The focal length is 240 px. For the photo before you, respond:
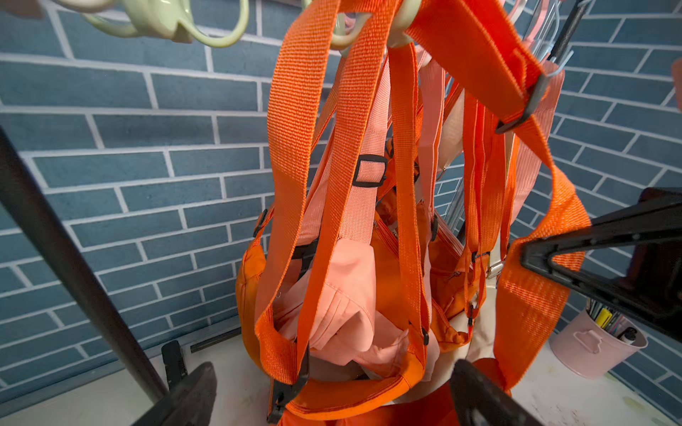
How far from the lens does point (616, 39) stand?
1.574ft

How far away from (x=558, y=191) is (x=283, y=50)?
6.53 inches

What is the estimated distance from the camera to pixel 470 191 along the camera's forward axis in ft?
0.99

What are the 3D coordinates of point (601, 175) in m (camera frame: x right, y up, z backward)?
(0.593, 0.111, -0.528)

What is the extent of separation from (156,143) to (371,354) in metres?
0.37

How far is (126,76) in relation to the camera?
0.26 meters

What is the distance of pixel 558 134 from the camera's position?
0.57 metres

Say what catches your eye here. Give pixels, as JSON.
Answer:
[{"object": "pale green hook", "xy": [354, 29]}]

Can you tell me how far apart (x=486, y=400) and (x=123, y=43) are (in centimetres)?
38.8

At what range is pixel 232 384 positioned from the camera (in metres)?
0.40

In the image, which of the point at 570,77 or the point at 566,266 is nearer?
the point at 566,266

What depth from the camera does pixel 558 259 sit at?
145mm

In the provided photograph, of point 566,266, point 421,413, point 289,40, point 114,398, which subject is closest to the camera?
point 289,40

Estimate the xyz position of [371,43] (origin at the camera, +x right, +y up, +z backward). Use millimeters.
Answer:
(15, 68, -94)

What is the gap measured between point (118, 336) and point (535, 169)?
1.857ft

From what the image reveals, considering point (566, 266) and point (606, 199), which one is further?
point (606, 199)

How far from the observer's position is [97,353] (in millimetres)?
413

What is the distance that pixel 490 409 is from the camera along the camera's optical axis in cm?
7.3
